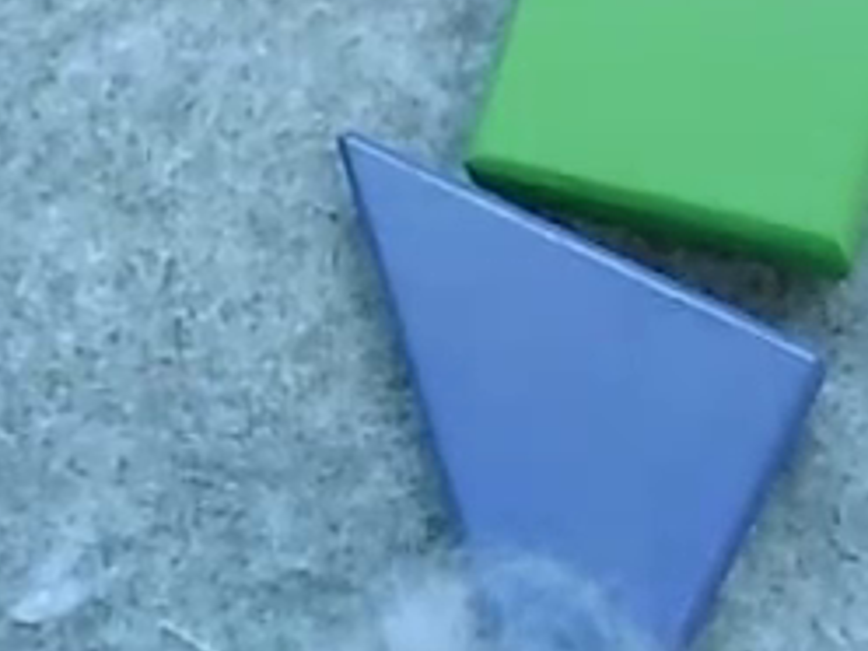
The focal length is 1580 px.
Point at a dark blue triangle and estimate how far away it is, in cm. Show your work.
Position in the image: (589, 390)
Opposite edges: (454, 516), (592, 245)
Size in pixels = sqrt((592 - 454)^2 + (516 - 245)^2) = 304 px
Actual size ≈ 2.5 cm
Distance from the camera = focal length * actual size / size in pixels = 1580 * 2.5 / 304 = 13.0 cm
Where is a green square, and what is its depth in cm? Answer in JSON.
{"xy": [719, 22], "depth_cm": 13.3}
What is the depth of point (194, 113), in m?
0.15
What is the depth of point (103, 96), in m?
0.15
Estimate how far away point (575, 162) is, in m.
0.13
